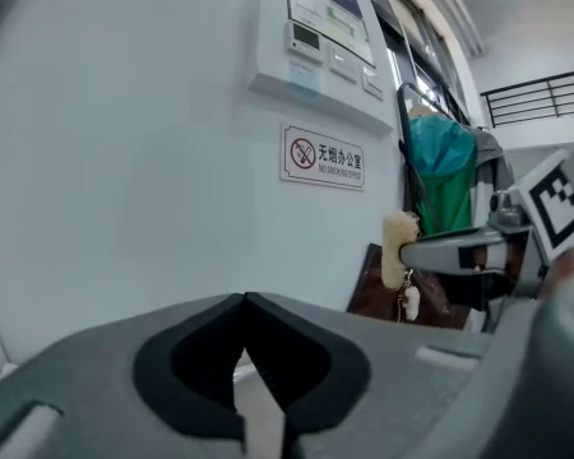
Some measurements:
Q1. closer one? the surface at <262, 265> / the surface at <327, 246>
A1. the surface at <262, 265>

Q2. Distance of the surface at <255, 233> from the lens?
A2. ~33.8 centimetres

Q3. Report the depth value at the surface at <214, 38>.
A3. ~23.9 centimetres

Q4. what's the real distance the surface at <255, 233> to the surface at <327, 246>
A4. ~17.7 centimetres

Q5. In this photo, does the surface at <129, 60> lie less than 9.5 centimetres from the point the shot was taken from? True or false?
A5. false

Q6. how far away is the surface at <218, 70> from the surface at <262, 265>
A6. ~36.8 centimetres

